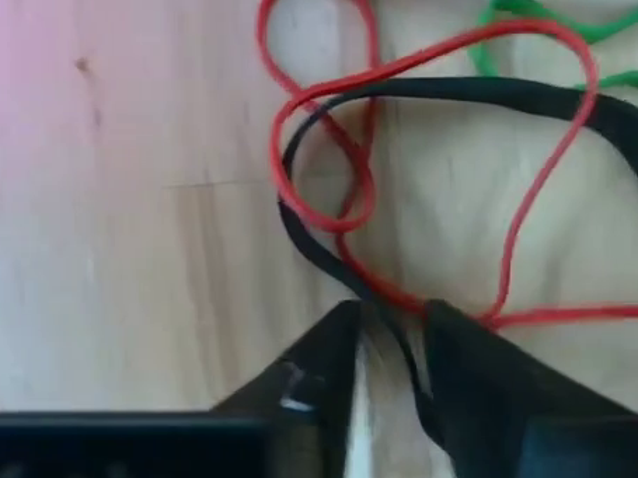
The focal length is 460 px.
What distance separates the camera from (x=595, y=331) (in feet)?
0.352

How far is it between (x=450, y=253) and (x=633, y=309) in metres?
0.050

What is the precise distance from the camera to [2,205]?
0.346 ft

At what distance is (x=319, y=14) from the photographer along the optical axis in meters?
0.102

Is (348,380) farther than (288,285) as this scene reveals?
No

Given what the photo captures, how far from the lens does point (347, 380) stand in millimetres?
79

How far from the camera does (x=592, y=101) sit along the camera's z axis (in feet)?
0.321

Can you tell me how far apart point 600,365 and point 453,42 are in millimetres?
87

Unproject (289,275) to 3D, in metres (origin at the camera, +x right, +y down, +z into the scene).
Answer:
(-0.007, 0.009, 0.107)

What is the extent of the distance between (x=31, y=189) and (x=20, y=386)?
45 millimetres

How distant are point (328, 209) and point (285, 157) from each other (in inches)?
0.60

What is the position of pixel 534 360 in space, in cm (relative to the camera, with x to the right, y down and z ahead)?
(3.5, 2.0, 7.1)

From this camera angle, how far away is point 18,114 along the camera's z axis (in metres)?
0.104

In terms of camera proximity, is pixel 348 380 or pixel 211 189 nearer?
pixel 348 380

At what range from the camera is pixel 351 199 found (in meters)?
0.105

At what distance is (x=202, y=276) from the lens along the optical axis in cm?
10.7

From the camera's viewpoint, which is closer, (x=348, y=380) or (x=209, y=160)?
(x=348, y=380)

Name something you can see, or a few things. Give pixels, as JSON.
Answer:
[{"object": "black band", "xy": [635, 145]}, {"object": "thin red band", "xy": [523, 215]}, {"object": "green band", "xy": [635, 52]}]
